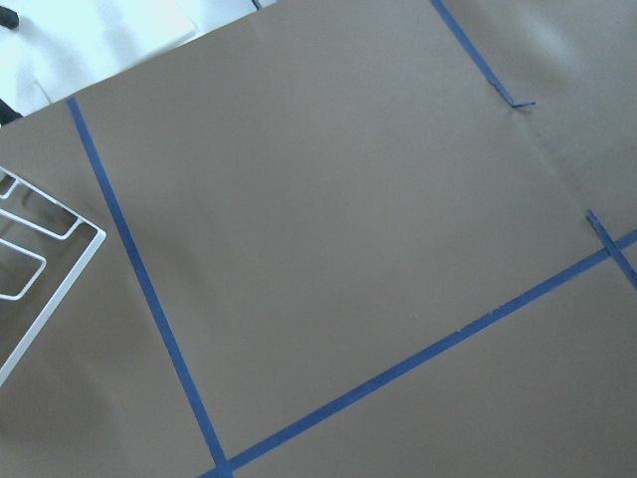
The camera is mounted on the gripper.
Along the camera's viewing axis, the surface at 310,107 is 47.5 centimeters out.
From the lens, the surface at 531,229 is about 43.7 centimeters away.
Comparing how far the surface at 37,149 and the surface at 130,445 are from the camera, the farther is the surface at 37,149.
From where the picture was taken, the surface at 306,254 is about 43.4 centimeters away.
